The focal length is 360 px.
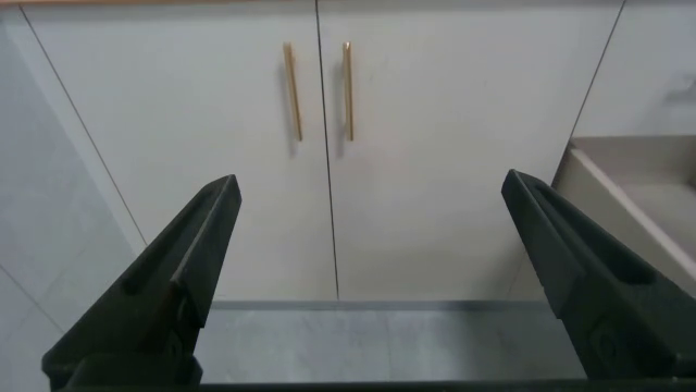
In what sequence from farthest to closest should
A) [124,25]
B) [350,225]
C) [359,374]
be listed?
[359,374], [350,225], [124,25]

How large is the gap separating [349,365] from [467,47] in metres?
0.711

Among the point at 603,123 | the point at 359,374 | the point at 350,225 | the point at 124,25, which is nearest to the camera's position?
the point at 124,25

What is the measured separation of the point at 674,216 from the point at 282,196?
74.2cm

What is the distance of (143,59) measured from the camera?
0.502 metres

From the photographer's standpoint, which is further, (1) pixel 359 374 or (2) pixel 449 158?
(1) pixel 359 374

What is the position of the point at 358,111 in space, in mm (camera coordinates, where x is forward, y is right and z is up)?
(549, 14, 138)

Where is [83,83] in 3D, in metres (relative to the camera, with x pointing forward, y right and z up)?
(0.526, -0.398, 0.176)

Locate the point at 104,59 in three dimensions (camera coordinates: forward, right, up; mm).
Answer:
(503, -350, 203)

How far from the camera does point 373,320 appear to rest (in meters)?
0.919

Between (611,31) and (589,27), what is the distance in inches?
1.21

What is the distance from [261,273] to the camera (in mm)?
790

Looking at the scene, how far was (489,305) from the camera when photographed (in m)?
0.926

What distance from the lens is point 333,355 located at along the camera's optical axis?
85.5 centimetres

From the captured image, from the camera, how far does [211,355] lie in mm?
856

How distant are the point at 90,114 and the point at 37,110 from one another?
6.7 centimetres

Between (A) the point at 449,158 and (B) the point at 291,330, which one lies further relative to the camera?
(B) the point at 291,330

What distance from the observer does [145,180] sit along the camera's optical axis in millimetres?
634

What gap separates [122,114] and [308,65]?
30.9cm

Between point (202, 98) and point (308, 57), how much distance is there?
176 mm

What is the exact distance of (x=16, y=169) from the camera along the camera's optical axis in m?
0.505

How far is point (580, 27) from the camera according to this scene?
1.546ft
